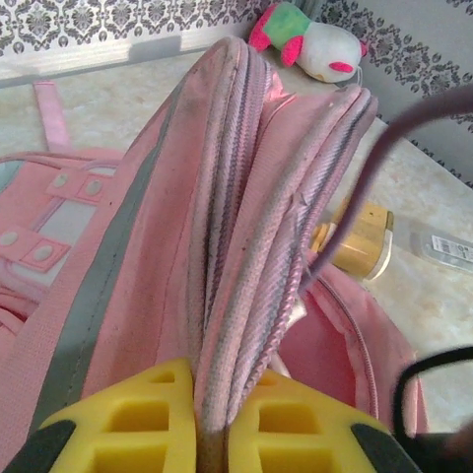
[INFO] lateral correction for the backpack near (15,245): left
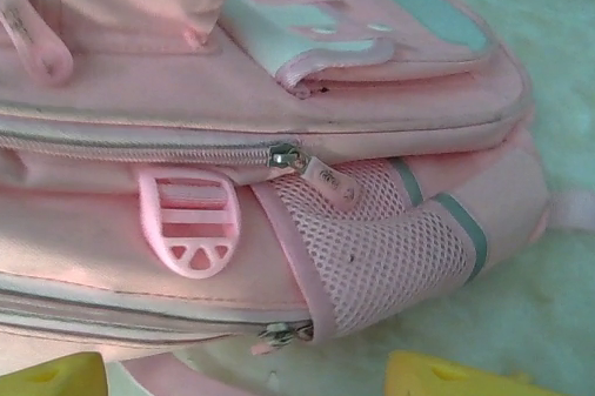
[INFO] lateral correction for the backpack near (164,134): left
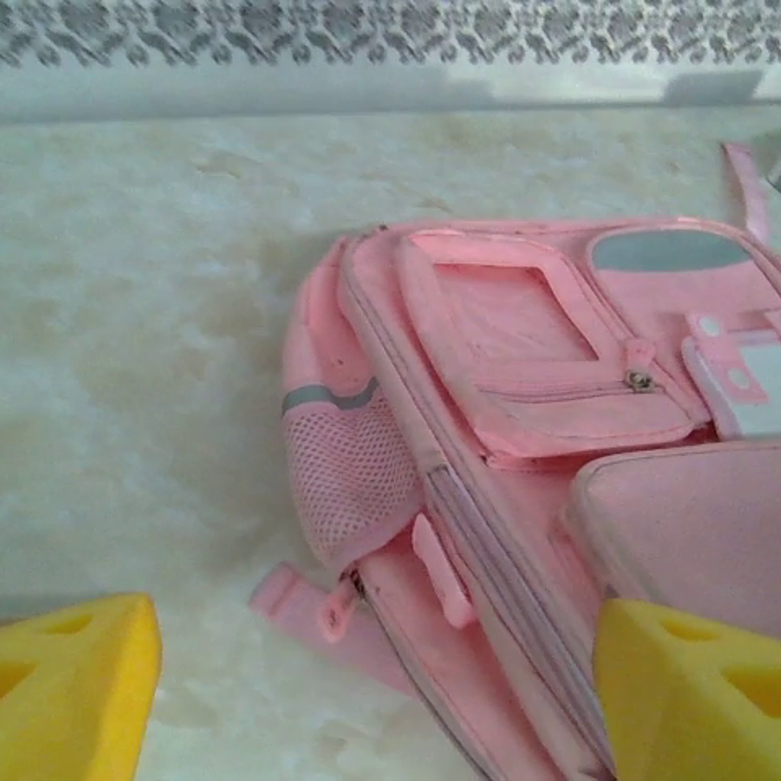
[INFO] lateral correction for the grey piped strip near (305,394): left
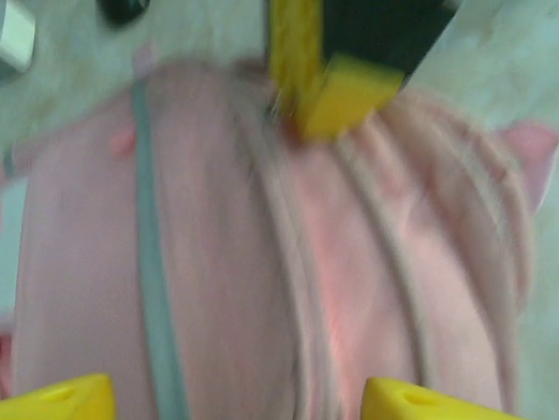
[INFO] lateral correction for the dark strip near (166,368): left
